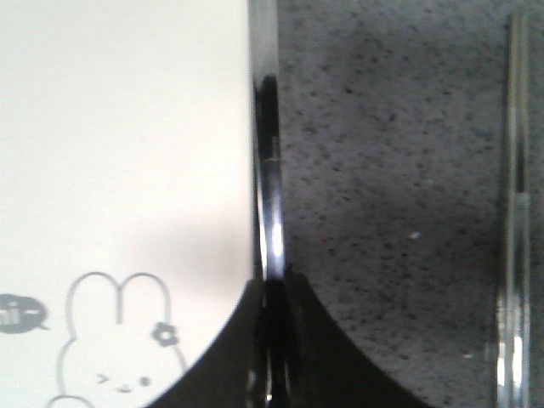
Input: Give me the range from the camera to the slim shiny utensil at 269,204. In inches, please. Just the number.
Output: 5.3
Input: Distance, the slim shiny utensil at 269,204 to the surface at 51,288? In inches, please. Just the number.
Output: 4.8
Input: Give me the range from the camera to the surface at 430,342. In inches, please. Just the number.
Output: 7.1
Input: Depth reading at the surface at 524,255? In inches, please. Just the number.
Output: 7.0
